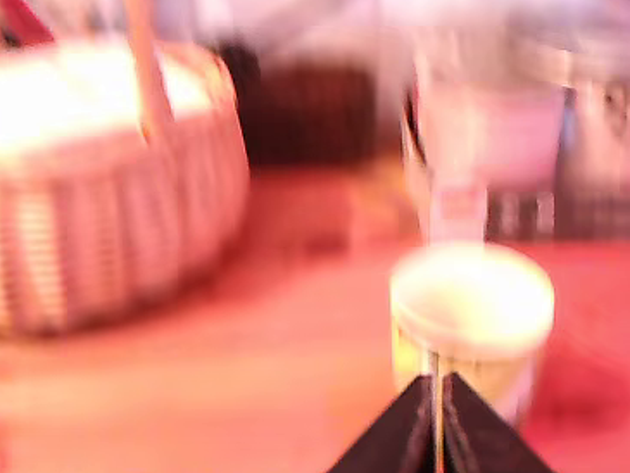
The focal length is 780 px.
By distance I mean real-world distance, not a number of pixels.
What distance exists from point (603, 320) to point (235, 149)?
10.66 inches

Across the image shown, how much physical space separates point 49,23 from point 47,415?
13.33 inches

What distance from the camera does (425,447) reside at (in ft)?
0.337

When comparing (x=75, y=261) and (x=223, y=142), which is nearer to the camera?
(x=75, y=261)

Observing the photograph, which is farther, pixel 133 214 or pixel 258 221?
pixel 258 221

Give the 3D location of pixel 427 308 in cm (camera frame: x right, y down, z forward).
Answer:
(6.1, 3.9, 42.0)

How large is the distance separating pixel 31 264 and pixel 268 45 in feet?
1.136

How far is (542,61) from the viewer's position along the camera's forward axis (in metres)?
0.539

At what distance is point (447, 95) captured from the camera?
0.521 meters

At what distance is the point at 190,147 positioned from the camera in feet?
1.591

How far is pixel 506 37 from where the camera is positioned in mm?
582

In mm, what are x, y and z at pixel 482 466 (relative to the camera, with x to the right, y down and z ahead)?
(20, 28, 93)

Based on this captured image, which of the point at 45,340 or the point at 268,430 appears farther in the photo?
the point at 45,340

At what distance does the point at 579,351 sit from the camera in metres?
0.463

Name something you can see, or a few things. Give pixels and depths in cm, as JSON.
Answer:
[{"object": "pale mug", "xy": [472, 318], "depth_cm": 42.9}]

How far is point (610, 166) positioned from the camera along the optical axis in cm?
53.1

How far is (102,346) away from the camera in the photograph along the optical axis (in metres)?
0.482

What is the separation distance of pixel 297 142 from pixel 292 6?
131mm
